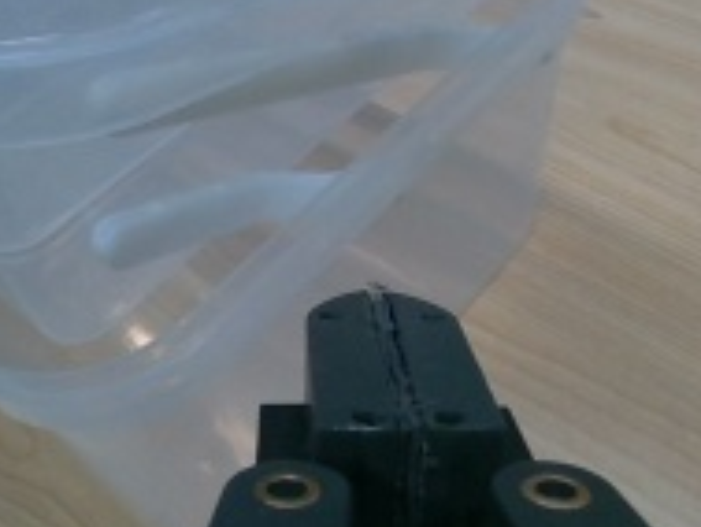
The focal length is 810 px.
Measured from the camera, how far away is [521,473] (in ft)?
0.252

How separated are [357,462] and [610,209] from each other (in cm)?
22.5

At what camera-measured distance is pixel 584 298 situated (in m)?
0.264

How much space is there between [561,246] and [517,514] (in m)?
0.216

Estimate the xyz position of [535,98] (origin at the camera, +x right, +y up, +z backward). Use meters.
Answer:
(0.054, 0.048, -0.242)

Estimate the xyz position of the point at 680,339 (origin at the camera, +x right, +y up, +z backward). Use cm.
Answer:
(10.1, -2.4, -25.1)

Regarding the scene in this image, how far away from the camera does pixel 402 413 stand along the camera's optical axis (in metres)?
0.085

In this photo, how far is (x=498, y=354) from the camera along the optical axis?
25.4cm

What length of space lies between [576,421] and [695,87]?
0.153 metres

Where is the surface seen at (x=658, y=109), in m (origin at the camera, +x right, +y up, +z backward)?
(0.115, 0.057, -0.313)

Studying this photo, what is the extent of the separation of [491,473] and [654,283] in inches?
7.91

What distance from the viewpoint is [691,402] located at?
23.8 centimetres

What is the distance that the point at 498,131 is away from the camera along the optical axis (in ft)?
0.776

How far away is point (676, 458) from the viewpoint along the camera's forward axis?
228 mm

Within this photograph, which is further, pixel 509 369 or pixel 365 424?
pixel 509 369

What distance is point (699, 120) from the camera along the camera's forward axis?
12.08 inches

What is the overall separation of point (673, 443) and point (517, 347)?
5.2 centimetres

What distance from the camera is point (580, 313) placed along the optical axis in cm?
26.0
